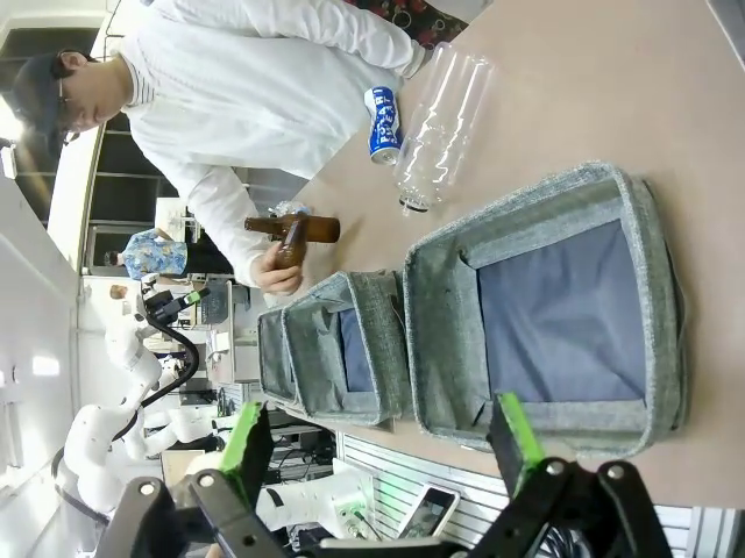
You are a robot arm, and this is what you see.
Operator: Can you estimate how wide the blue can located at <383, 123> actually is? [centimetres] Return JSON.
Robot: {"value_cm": 4.7}
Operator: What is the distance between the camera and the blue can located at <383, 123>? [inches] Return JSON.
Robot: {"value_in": 25.1}
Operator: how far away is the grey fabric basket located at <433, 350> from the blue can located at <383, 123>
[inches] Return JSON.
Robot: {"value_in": 14.6}
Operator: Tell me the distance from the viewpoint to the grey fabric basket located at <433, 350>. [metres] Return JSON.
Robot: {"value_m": 0.491}
